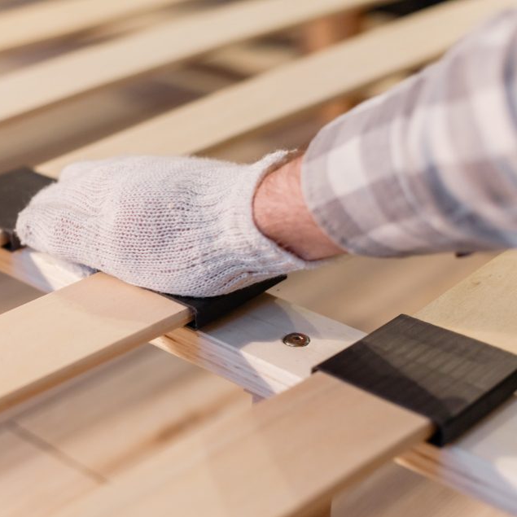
I want to know how far the white knitted glove at (159, 221) is from the camera. In meters, please.
Approx. 0.813 meters.
